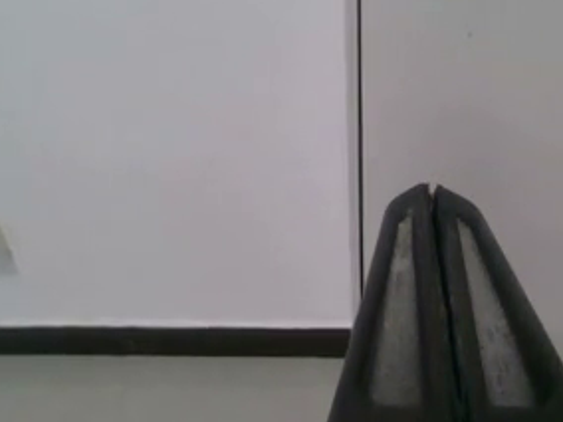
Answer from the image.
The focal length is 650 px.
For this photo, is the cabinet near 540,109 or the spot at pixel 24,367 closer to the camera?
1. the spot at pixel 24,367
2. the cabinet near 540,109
2.
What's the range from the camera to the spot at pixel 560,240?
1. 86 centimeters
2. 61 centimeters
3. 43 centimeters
2.
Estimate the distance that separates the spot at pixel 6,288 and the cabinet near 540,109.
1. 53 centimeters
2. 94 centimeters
2.
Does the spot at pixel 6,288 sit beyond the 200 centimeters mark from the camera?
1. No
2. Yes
1.
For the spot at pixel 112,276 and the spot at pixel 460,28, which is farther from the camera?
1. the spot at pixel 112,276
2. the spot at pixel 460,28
1.
